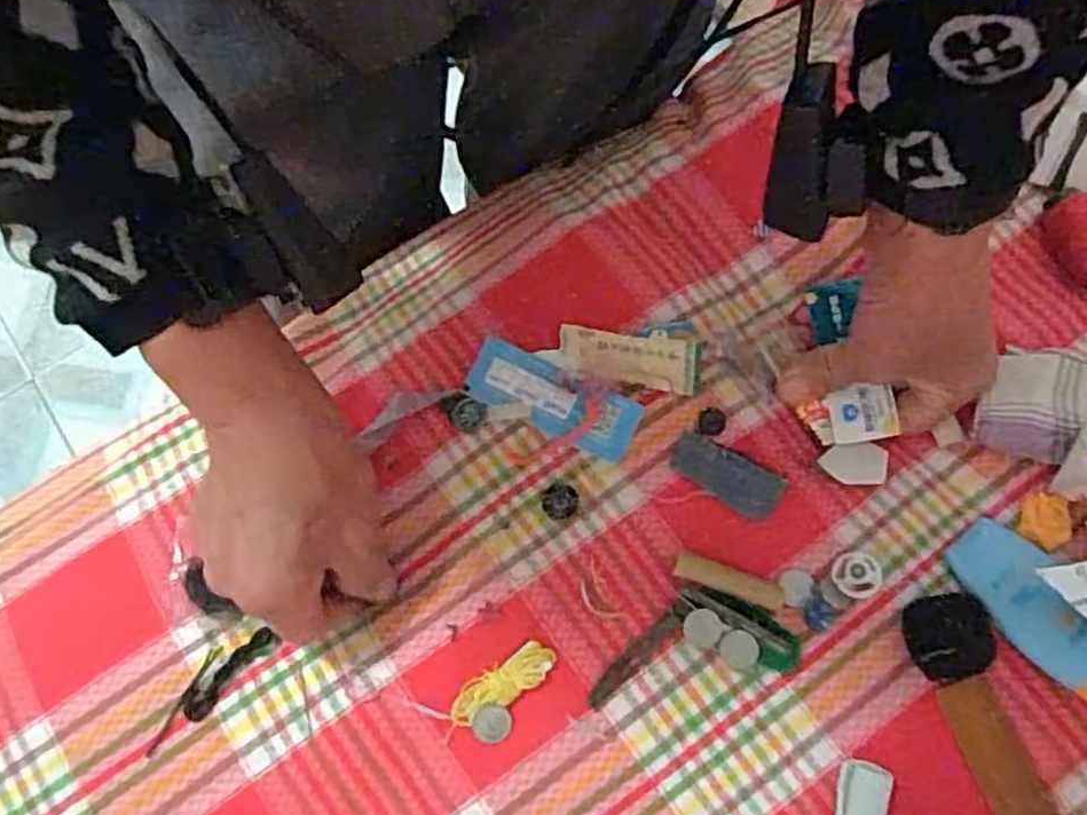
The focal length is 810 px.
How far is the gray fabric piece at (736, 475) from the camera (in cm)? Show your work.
Opposite edges: (672, 449), (777, 504)
Physical span ~ 6.2 cm
Apparent span = sqrt((777 - 672)**2 + (504 - 449)**2) = 119 px
Distance = focal length * physical span / apparent span = 810 * 6.2 / 119 = 42.2 cm
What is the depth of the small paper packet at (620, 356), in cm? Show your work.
Opposite edges: (559, 348), (699, 368)
Physical span ~ 7.4 cm
Apparent span = sqrt((699 - 559)**2 + (368 - 348)**2) = 141 px
Distance = focal length * physical span / apparent span = 810 * 7.4 / 141 = 42.5 cm
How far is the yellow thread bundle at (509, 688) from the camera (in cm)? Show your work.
Opposite edges: (451, 720), (553, 650)
Physical span ~ 5.9 cm
Apparent span = sqrt((553 - 451)**2 + (720 - 650)**2) = 124 px
Distance = focal length * physical span / apparent span = 810 * 5.9 / 124 = 38.5 cm
